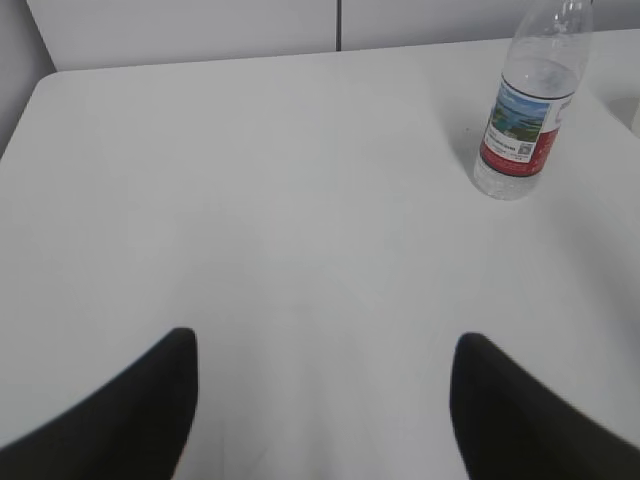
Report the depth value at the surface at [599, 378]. About 37.6 centimetres
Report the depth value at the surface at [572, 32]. About 38.3 centimetres
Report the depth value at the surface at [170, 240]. About 48.2 centimetres
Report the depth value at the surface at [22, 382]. About 38.4 centimetres
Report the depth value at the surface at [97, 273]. About 45.6 centimetres
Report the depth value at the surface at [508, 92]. About 43.0 centimetres
